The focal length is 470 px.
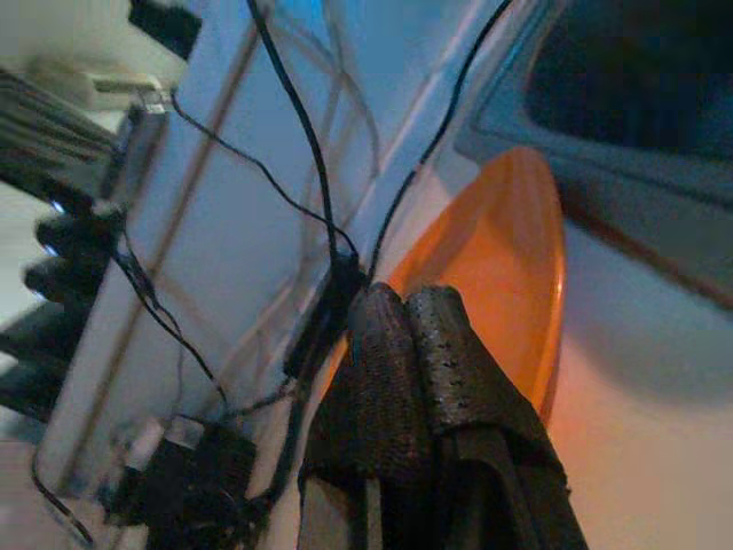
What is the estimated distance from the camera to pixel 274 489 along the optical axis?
38.9 cm

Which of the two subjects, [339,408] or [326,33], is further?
[326,33]

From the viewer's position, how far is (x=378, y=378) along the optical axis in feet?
0.22

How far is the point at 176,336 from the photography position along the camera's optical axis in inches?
20.23

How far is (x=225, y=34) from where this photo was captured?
1.284ft

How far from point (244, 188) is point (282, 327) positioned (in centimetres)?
16.1

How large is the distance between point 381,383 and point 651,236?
0.349 feet

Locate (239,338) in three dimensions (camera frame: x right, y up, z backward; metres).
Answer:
(-0.152, -0.071, -0.524)

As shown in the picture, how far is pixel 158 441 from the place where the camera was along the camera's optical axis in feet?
1.63

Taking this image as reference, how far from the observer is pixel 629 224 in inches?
5.64

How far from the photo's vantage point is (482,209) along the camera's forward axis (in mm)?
239

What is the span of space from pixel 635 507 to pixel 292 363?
15.47 inches

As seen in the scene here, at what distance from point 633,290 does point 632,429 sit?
0.04m

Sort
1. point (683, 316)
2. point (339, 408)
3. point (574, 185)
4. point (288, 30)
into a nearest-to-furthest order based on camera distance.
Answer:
point (339, 408) → point (683, 316) → point (574, 185) → point (288, 30)

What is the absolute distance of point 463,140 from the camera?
0.37 meters

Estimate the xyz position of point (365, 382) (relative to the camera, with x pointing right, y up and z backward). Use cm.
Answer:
(-0.1, -1.5, -6.7)

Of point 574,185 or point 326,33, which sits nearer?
point 574,185

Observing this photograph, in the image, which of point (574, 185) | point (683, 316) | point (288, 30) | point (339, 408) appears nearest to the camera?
point (339, 408)

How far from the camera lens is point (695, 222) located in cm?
12.0

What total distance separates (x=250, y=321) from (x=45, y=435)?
0.31m

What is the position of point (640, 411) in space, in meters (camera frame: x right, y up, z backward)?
(0.064, -0.033, -0.111)

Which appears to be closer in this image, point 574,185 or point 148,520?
point 574,185

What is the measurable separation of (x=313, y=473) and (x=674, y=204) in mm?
123
